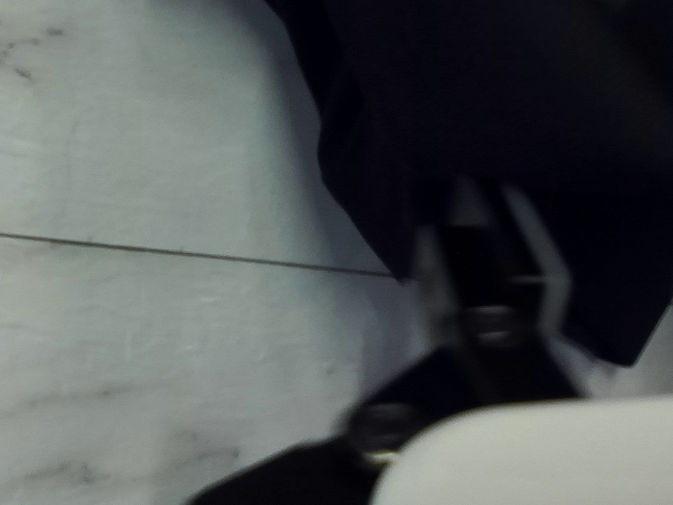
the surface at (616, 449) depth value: 79 millimetres
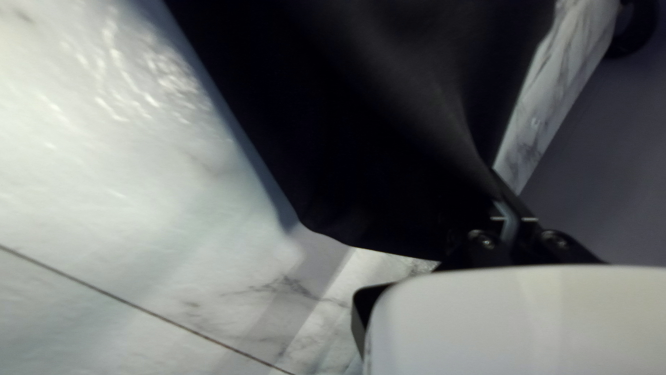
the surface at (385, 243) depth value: 184 millimetres
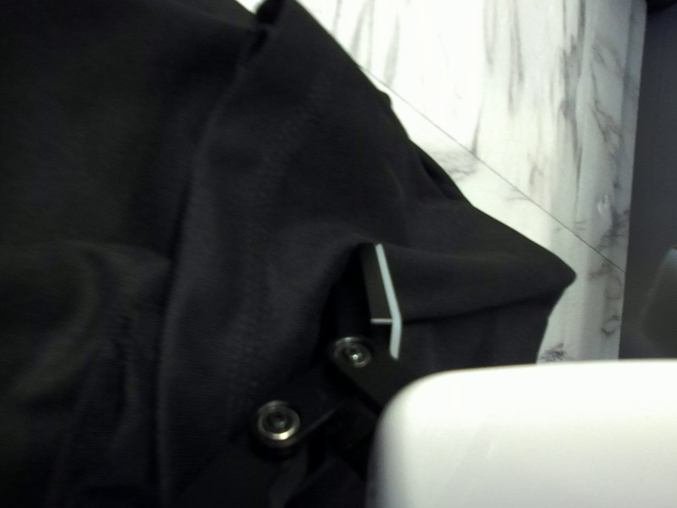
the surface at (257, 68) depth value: 135 millimetres
